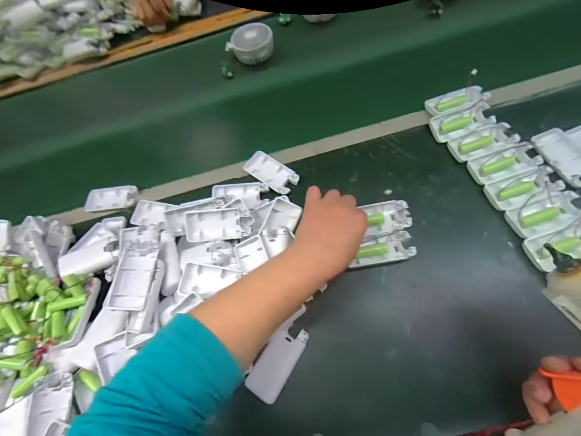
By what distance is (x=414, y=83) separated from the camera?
1.891 ft

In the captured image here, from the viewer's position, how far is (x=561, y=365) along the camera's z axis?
10.08 inches

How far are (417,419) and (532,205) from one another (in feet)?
1.05

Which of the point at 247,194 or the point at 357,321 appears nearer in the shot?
the point at 357,321

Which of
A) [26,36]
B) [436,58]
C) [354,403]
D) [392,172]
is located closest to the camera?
[354,403]

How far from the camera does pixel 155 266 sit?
1.243 ft

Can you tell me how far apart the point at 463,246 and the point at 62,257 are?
60.8 centimetres

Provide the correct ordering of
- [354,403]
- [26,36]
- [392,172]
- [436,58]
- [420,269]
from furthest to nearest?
[26,36]
[436,58]
[392,172]
[420,269]
[354,403]

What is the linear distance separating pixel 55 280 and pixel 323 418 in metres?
0.43

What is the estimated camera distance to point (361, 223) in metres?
0.33

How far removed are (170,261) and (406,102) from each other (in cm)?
55.6

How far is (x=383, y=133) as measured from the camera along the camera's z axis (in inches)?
19.04

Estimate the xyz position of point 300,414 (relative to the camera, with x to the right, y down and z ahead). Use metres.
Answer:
(0.012, 0.241, 0.341)

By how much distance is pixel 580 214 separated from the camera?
36.9 cm

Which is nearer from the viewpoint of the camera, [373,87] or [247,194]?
[247,194]

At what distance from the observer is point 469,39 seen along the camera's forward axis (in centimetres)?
53.4

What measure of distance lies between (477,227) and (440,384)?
0.21m

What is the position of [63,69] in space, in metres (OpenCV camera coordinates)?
(-0.549, -0.359, 0.673)

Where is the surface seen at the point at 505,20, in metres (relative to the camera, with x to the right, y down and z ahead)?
(0.410, -0.377, 0.531)

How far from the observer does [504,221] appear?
388 mm

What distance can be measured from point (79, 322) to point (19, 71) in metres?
0.71

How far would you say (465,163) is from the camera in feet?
1.40
